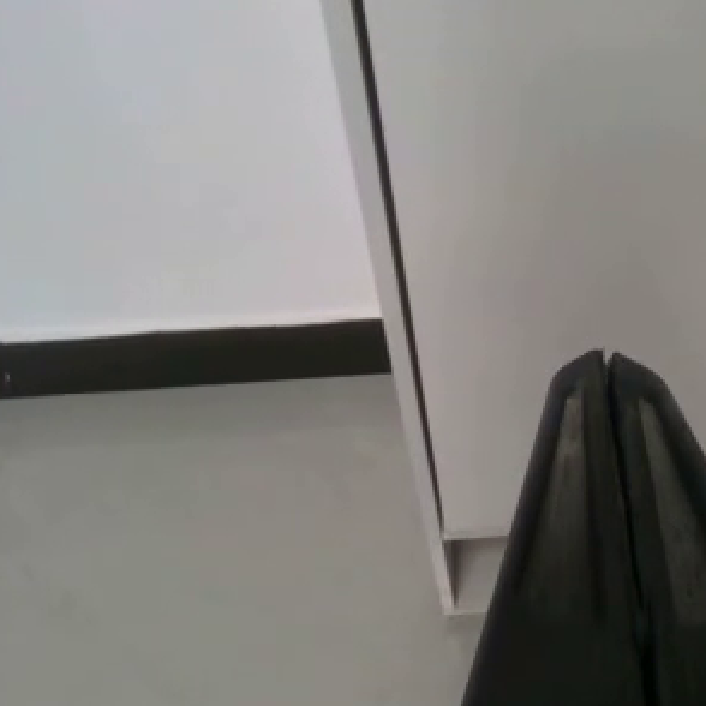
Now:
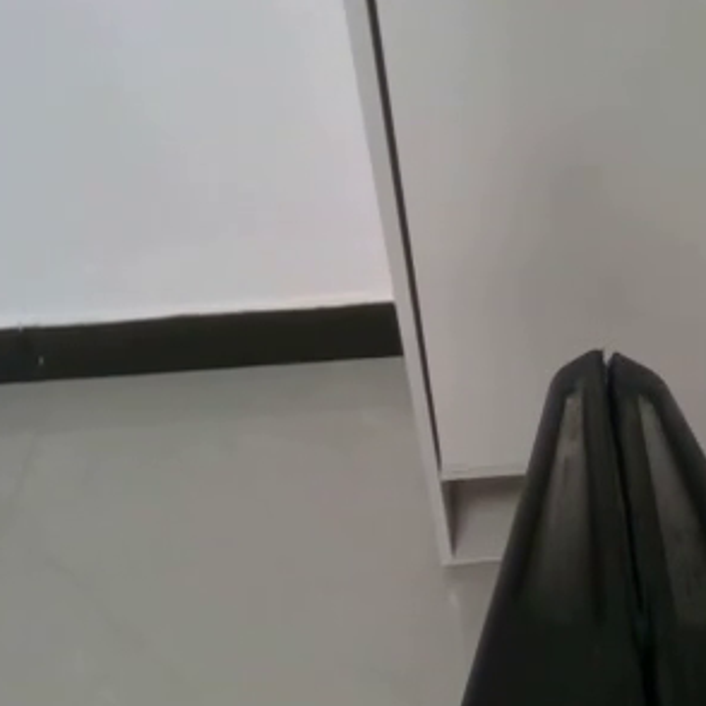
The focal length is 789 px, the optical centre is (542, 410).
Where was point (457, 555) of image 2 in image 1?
[459, 606]
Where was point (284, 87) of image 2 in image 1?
[264, 89]
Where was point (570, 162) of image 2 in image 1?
[594, 224]
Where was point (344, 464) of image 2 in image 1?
[336, 496]
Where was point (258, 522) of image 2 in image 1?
[242, 561]
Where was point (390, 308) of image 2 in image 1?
[378, 324]
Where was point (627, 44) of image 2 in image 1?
[671, 93]
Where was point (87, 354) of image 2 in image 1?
[57, 371]
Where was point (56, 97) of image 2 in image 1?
[4, 98]
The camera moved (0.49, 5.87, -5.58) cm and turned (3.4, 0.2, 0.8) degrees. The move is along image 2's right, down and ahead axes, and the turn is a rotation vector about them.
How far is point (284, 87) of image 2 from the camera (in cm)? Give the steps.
Same point in image 1: (264, 89)
Lens distortion: small
Without the rotation = (264, 89) rotated by (-3.4, -0.2, -0.8) degrees = (263, 146)
Shift in y = 146 - 87 = 59 px
Pixels from centre = 146 - 410 = -264 px
Depth = (focal length × move down - pixels from centre × move ahead) / shift = (789 × 5.87 - (-264) × (-5.58)) / 59 = (4631.43 - 1473.12) / 59 = 3158.31 / 59 = 53.5 cm
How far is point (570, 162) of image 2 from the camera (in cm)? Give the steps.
Same point in image 1: (594, 224)
Lens distortion: small
Without the rotation = (594, 224) rotated by (-3.4, -0.2, -0.8) degrees = (588, 272)
Shift in y = 272 - 162 = 110 px
Pixels from centre = 272 - 410 = -138 px
Depth = (focal length × move down - pixels from centre × move ahead) / shift = (789 × 5.87 - (-138) × (-5.58)) / 110 = (4631.43 - 770.04) / 110 = 3861.39 / 110 = 35.1 cm
